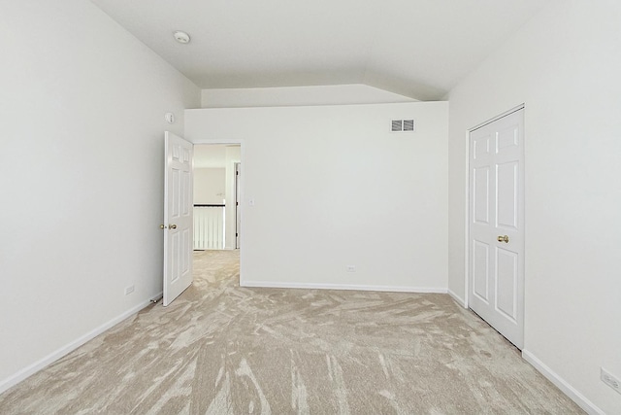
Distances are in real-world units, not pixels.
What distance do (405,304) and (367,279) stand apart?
640mm

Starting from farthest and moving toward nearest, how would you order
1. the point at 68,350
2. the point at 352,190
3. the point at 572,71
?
the point at 352,190 → the point at 68,350 → the point at 572,71

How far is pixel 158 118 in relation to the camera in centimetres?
334

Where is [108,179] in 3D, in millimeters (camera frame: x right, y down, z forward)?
(-1835, -255, 2609)

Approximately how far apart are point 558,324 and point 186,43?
398 centimetres

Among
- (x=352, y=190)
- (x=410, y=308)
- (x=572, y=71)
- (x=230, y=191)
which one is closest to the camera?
(x=572, y=71)

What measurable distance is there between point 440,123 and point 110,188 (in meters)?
3.73

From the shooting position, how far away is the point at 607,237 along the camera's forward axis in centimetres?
153

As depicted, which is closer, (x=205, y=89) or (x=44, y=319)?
(x=44, y=319)

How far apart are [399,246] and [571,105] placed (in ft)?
7.59

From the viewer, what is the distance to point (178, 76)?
3.73 meters

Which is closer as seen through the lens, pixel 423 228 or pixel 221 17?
pixel 221 17

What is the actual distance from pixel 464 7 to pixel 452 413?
2786mm

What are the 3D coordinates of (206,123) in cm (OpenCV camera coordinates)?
(-143, -114, 393)

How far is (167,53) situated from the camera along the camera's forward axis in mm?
3273

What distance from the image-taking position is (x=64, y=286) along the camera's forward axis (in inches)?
86.5

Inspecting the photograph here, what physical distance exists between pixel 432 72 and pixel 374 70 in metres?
0.71

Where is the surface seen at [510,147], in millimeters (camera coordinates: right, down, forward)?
(1695, -509, 2434)

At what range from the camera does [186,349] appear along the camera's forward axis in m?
2.28

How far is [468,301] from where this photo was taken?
3.17 m

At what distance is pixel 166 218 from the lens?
3125mm

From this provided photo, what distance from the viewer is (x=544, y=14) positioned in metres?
1.98

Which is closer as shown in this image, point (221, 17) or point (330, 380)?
point (330, 380)
